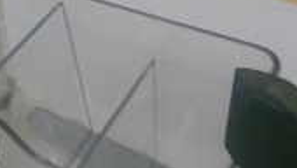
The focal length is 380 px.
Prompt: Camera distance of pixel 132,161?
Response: about 204 millimeters

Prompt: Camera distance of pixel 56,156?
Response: about 212 millimeters

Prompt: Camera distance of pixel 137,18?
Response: about 141 millimeters

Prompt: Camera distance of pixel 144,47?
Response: about 150 millimeters

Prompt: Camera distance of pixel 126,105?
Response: about 140 millimeters

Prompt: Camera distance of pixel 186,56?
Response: about 143 millimeters

